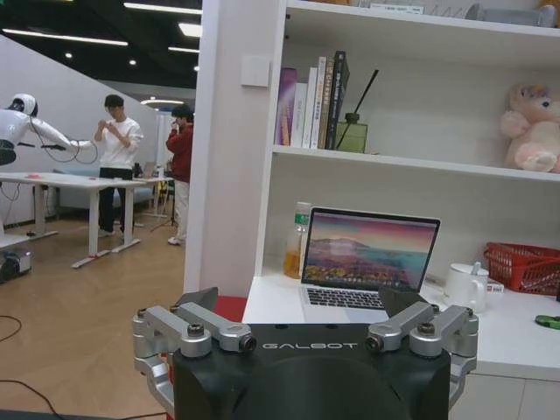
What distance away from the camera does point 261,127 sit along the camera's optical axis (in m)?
1.10

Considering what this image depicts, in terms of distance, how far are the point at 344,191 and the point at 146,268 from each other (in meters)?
2.56

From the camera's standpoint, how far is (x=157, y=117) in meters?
5.54

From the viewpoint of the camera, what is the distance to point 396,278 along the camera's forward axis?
845 mm

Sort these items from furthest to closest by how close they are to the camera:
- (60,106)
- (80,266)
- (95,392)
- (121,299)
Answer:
(60,106) > (80,266) > (121,299) > (95,392)

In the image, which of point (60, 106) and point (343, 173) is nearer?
point (343, 173)

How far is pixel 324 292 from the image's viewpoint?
32.31 inches

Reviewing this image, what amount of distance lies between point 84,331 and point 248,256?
4.679ft

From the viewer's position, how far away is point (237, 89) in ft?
3.58

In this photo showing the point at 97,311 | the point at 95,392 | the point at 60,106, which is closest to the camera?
the point at 95,392

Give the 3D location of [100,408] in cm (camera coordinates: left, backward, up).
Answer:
(74.6, -140.7, -79.7)

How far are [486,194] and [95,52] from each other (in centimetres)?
620.3

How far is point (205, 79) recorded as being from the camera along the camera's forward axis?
107.8 centimetres

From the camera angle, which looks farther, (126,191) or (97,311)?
(126,191)

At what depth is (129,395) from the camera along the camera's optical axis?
1495 millimetres

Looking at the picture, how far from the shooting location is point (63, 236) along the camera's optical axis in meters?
3.93

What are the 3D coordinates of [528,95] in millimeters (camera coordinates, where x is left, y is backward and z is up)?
(-743, -1023, 358)

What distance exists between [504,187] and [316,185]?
621 millimetres

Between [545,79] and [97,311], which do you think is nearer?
[545,79]

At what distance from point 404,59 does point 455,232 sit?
58.1 cm

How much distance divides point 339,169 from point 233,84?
432mm

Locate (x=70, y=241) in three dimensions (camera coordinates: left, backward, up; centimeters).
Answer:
(231.8, -376.1, -29.8)

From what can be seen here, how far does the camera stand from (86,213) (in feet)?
16.86
